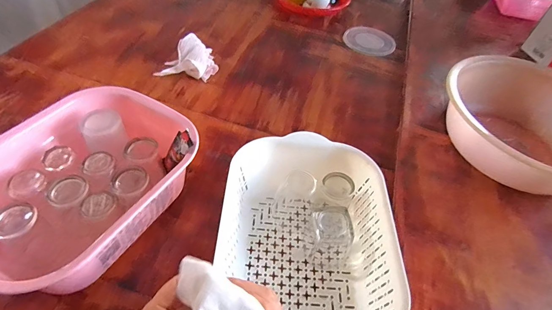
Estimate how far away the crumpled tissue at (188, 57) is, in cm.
75.0
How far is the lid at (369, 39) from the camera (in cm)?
92.2
